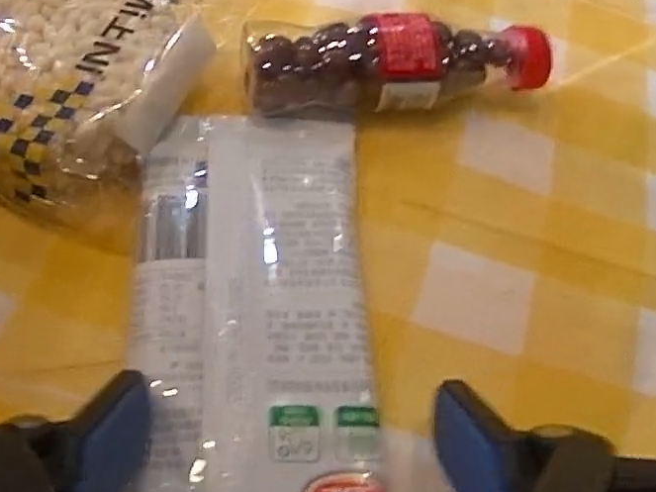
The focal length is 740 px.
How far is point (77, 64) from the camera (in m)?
0.207
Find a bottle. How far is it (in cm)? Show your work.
Pixel: (392, 58)
Opposite edges: (395, 13), (401, 110)
Span in pixels = sqrt((401 - 395)**2 + (110 - 13)**2) = 97 px
Physical span ~ 3.0 cm
Depth = focal length * physical span / span in pixels = 740 * 3.0 / 97 = 22.9 cm
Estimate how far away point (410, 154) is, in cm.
22.1
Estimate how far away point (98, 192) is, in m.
0.205
